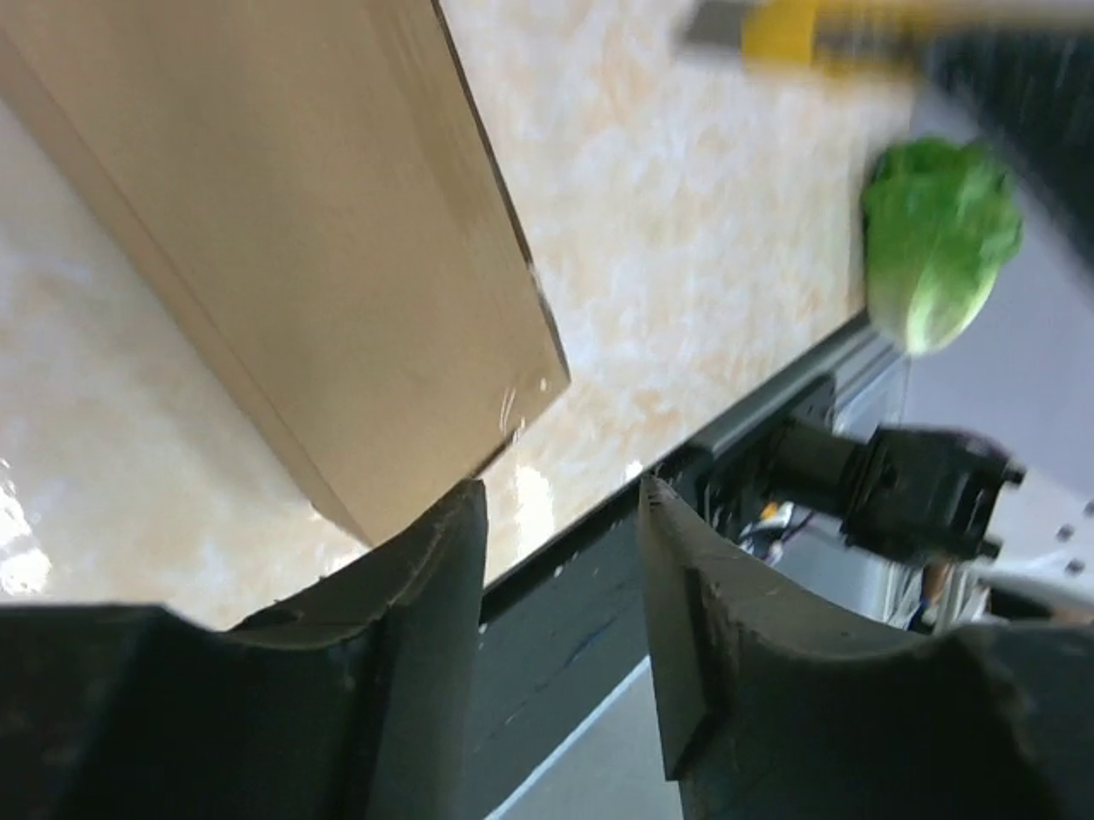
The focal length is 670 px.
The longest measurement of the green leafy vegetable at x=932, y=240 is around 169 millimetres.
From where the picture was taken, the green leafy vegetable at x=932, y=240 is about 497 millimetres away.
